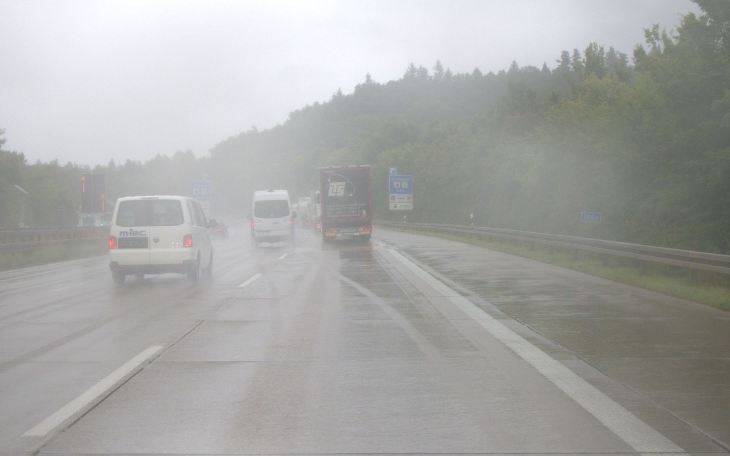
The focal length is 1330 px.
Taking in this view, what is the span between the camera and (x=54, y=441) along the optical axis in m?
9.09

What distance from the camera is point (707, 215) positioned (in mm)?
38581

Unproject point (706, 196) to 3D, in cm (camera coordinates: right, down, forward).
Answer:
(1020, -92, 3959)

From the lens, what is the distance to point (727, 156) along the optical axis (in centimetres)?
3558

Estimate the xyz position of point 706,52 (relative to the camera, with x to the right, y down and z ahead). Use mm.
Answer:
(10439, -5328, 40529)

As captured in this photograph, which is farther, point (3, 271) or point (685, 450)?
point (3, 271)

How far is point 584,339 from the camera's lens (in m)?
35.8

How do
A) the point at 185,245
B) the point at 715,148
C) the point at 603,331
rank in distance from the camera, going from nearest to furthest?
1. the point at 185,245
2. the point at 603,331
3. the point at 715,148

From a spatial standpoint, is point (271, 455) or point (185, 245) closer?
point (271, 455)

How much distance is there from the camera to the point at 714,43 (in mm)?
40014

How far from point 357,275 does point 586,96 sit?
1532cm

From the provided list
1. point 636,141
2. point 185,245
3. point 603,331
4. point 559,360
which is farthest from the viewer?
point 636,141

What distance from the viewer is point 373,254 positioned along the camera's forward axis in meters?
67.2

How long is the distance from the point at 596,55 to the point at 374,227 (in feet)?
47.2

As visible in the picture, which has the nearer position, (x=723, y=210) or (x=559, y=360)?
(x=559, y=360)

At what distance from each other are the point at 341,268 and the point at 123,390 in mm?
55253

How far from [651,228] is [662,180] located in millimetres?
2526

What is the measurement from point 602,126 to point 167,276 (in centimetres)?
3631

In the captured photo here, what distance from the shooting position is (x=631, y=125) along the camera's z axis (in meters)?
49.9

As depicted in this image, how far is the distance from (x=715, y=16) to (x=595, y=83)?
24.5 metres

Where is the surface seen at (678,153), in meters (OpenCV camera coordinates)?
(9.84, -2.32, 41.66)

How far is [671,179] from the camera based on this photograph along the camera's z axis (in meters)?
38.7

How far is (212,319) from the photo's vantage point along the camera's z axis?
27187 millimetres
